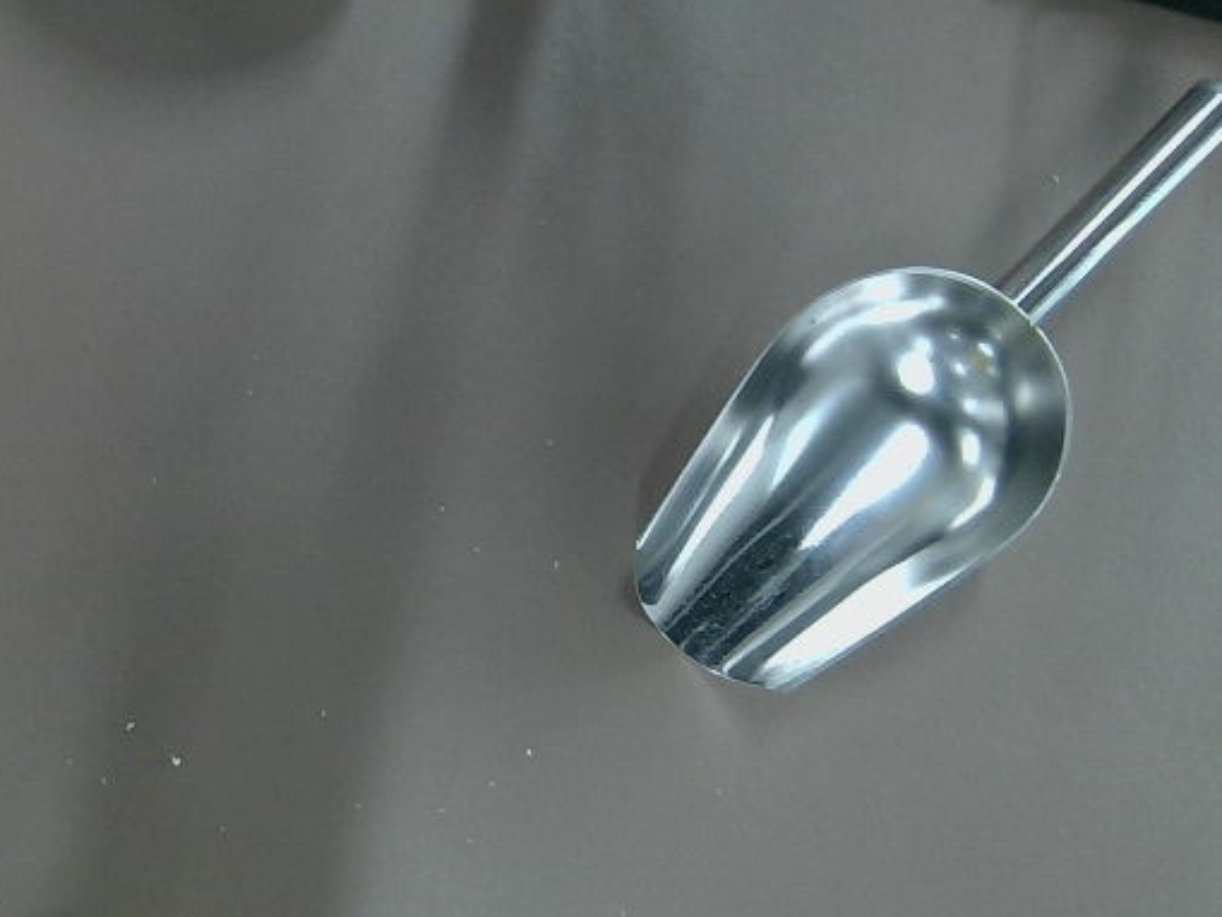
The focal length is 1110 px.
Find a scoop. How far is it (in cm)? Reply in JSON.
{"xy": [884, 447], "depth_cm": 35.4}
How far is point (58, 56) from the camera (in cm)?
38.9
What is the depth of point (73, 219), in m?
0.384
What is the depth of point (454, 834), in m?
0.368
